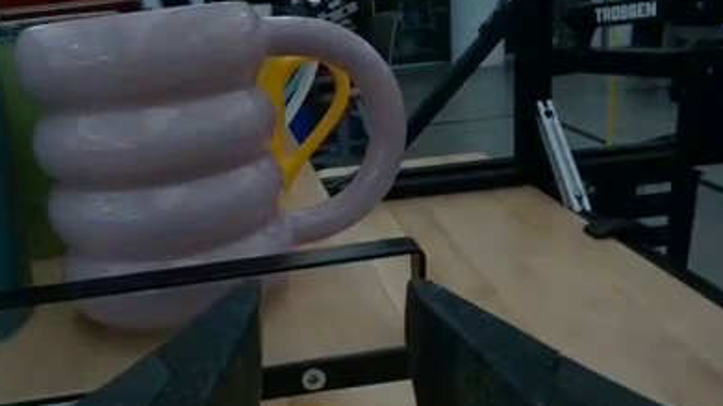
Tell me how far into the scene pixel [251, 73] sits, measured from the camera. around 0.198 m
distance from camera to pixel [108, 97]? around 0.174 m
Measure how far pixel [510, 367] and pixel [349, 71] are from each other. around 0.169 m
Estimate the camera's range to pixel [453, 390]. around 0.086 m
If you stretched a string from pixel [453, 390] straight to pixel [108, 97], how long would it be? around 0.138 m
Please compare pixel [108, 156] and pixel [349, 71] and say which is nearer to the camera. pixel [108, 156]
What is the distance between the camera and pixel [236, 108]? around 0.191 m
